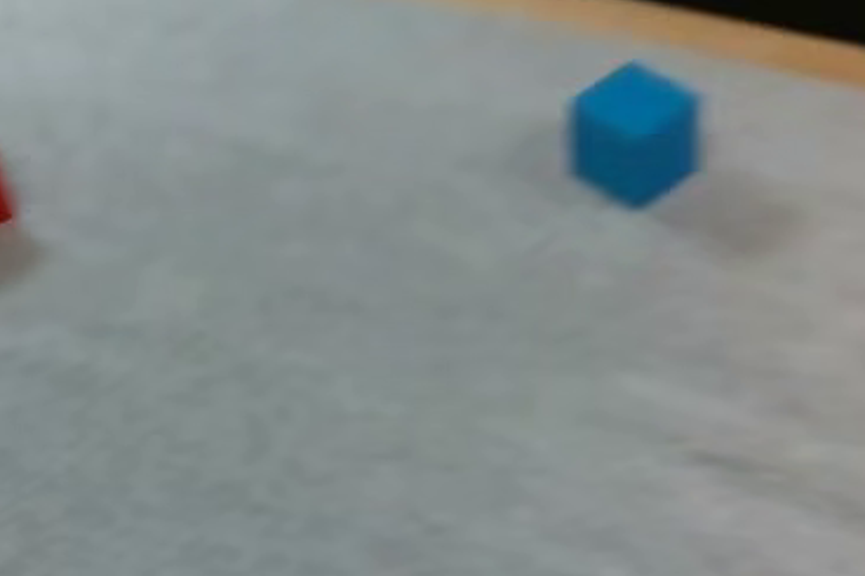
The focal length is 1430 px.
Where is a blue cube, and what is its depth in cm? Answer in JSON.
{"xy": [633, 125], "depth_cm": 59.4}
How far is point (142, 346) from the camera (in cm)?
60.0
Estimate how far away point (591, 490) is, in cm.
52.6
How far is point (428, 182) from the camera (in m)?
0.647
